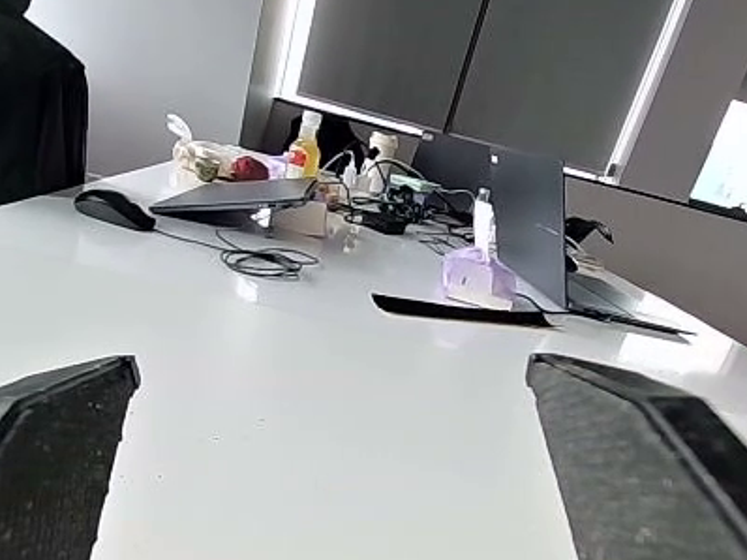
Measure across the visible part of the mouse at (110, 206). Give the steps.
Physical size ~ 10.1 cm
Edges: (78, 197), (155, 220)
Size in the image = sqrt((155 - 78)**2 + (220 - 197)**2) = 80 px
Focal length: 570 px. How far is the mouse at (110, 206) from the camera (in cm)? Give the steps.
Distance = focal length * physical size / size in the image = 570 * 10.1 / 80 = 72.0 cm
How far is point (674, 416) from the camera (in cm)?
6.6
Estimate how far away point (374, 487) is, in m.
0.339
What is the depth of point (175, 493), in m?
0.293
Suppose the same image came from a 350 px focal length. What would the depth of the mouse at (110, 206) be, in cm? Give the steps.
Distance = focal length * physical size / size in the image = 350 * 10.1 / 80 = 44.2 cm
